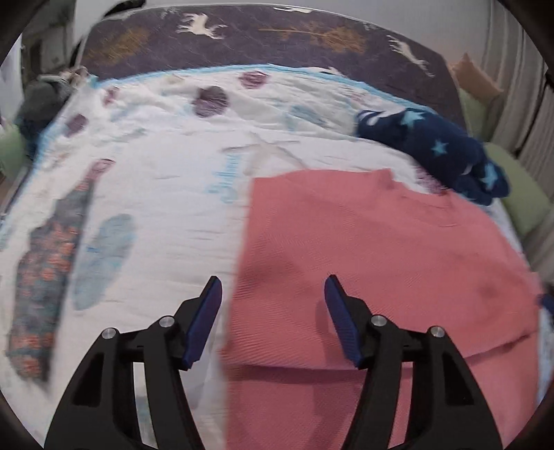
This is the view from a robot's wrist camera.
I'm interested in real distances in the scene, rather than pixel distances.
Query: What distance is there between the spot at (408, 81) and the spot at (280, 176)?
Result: approx. 90.2 centimeters
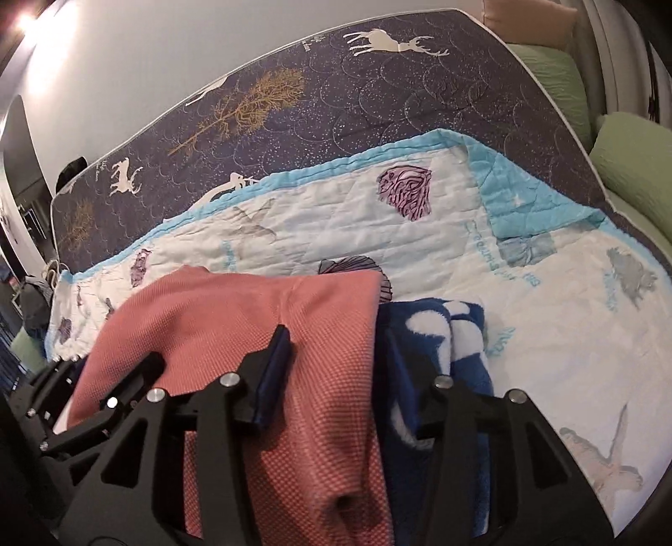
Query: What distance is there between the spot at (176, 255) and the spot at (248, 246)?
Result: approx. 17.4 centimeters
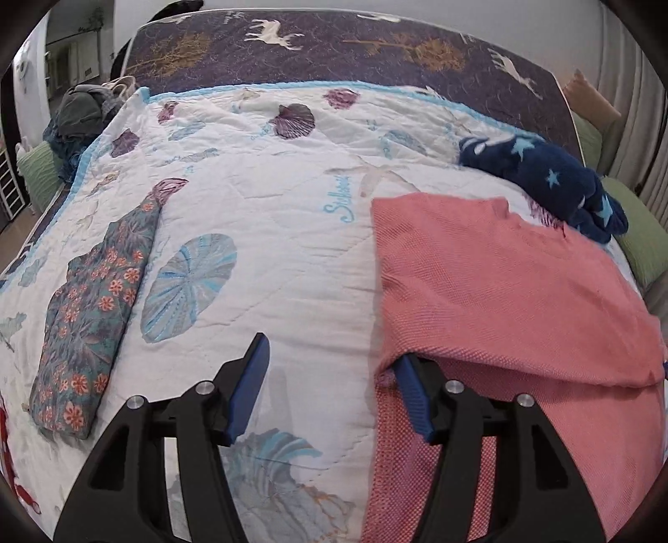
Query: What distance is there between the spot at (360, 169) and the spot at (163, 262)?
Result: approx. 24.2 centimeters
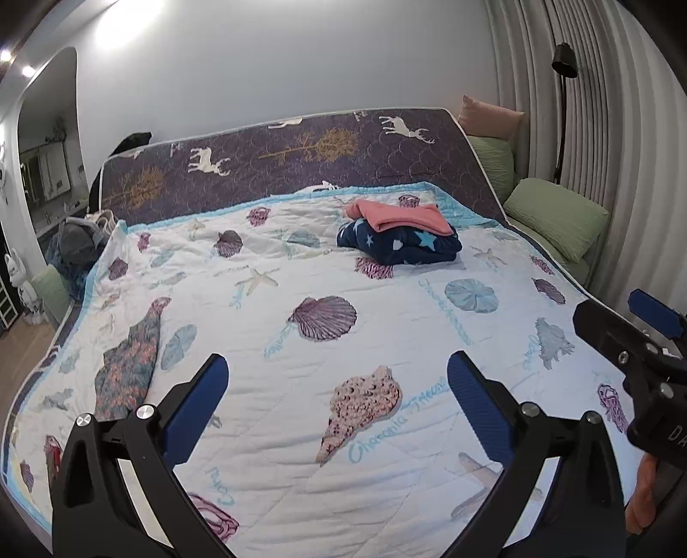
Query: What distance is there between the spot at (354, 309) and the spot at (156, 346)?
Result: approx. 44.7 centimeters
